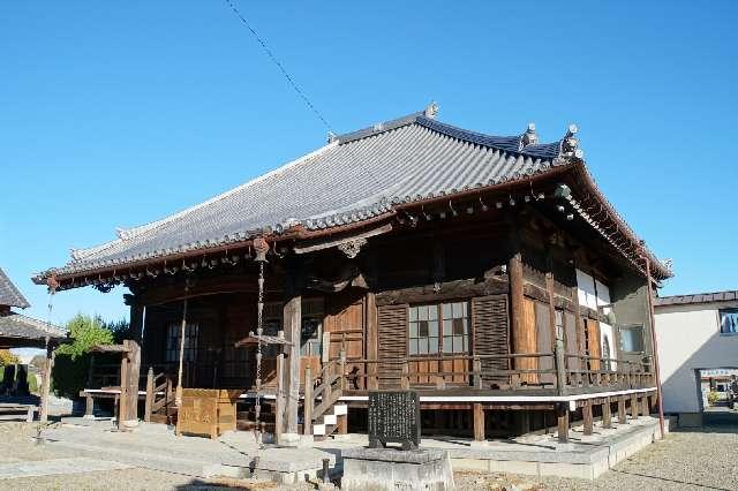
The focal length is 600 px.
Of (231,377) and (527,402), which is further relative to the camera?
(231,377)

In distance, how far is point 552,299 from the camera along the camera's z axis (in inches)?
559

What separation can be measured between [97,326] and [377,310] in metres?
12.4

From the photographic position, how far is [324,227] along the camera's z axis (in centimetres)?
1141

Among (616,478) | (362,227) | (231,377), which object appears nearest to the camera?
(616,478)

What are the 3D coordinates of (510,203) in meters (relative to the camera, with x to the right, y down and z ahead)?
(2.60, -0.77, 11.03)

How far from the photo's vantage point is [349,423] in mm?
13852

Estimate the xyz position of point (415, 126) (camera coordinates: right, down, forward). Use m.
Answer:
(1.58, -4.04, 20.30)

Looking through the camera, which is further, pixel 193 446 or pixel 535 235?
pixel 535 235

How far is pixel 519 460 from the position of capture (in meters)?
9.77

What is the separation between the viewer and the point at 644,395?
18.8 meters

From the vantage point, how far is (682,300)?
21719 mm

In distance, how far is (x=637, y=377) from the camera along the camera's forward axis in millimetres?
18234

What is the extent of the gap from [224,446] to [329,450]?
6.72 ft

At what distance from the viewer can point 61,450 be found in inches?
489

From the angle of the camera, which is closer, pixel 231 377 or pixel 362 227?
pixel 362 227

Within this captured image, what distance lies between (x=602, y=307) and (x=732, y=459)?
25.5ft

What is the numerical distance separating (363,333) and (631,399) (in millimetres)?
8825

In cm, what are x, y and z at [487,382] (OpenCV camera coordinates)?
(241, 278, 1221)

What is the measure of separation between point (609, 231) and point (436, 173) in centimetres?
435

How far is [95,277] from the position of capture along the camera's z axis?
1503 centimetres

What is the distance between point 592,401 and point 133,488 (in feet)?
28.9

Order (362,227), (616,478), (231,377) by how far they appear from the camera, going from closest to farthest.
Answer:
(616,478) < (362,227) < (231,377)
